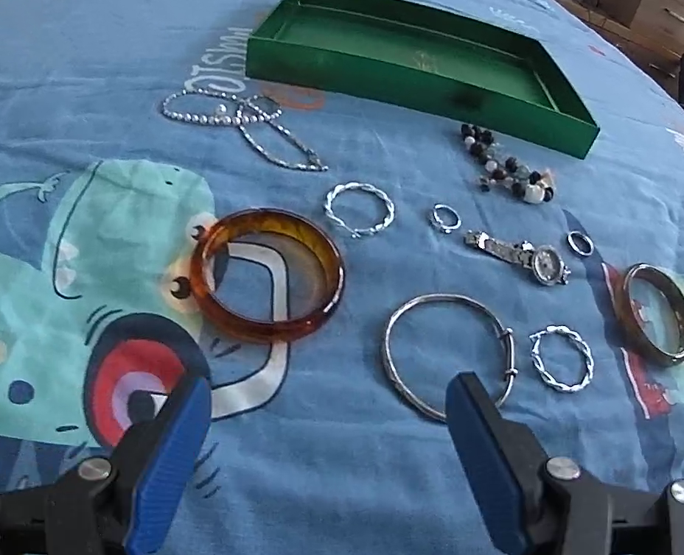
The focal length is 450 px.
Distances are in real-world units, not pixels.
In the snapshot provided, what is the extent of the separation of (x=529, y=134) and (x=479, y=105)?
0.051 metres

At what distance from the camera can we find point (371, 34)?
43.3 centimetres

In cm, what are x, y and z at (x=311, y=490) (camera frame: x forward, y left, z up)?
(16.3, 1.2, -8.4)

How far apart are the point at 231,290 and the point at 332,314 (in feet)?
0.163

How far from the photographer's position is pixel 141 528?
6.5cm

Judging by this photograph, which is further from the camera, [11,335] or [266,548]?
[11,335]

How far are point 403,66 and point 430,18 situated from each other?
21.4 cm

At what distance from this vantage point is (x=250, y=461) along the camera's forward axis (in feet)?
0.548

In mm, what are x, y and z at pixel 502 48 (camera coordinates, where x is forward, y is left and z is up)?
(470, -195, 273)

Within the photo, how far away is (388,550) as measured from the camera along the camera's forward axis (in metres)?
0.153

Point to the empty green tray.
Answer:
(410, 57)

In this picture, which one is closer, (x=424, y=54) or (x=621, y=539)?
(x=621, y=539)

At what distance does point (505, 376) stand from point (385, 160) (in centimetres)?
15.7

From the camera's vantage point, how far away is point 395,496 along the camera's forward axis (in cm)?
16.5

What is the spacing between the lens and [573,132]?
1.070 feet

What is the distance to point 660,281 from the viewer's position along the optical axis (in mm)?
263

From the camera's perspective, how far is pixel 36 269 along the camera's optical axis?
0.650 feet

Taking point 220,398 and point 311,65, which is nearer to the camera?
point 220,398
